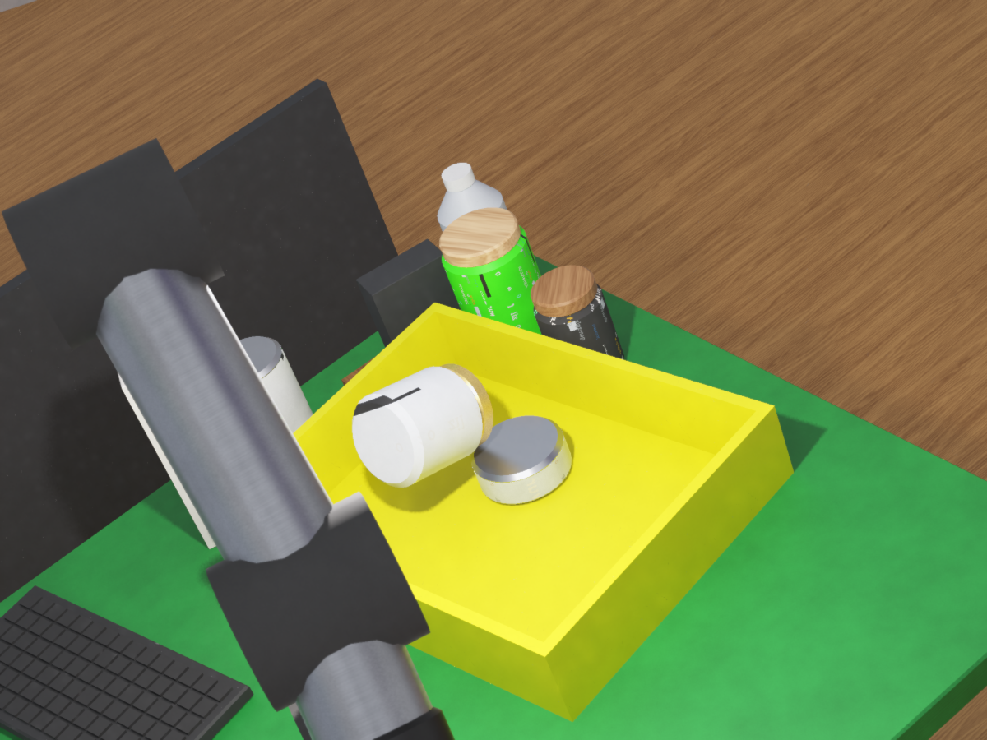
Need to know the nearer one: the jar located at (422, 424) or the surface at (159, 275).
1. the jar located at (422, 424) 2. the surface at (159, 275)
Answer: 2.
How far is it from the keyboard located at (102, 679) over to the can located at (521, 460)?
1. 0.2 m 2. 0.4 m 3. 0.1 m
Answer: 2.
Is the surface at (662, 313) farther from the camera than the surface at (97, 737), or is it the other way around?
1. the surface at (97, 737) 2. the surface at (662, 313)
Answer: 2.
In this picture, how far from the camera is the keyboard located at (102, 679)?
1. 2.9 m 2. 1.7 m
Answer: 2.
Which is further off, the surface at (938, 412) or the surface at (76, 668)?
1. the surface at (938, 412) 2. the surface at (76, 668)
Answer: 1.
